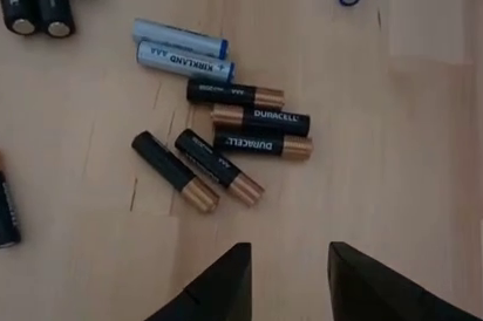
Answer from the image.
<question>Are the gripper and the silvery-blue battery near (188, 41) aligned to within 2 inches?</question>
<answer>No.</answer>
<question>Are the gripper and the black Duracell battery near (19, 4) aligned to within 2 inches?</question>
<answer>No.</answer>
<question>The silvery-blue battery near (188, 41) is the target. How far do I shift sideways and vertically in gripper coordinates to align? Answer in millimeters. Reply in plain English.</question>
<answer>The sideways and vertical offset from the gripper's axis to the silvery-blue battery near (188, 41) is 39 millimeters left and 61 millimeters up.</answer>
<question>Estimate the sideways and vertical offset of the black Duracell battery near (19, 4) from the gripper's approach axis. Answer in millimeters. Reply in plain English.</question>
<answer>In gripper coordinates, pointing the fingers straight at the black Duracell battery near (19, 4) calls for a shift of 109 millimeters left and 76 millimeters up.</answer>
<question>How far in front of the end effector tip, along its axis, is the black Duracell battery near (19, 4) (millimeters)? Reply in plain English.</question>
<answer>Along where the gripper points, the separation between its tips and the black Duracell battery near (19, 4) is 80 millimeters.</answer>
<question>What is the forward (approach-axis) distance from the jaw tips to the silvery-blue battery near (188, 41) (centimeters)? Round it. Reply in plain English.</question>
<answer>The forward distance from the fingertips along the gripper's axis to the silvery-blue battery near (188, 41) is 8 centimeters.</answer>
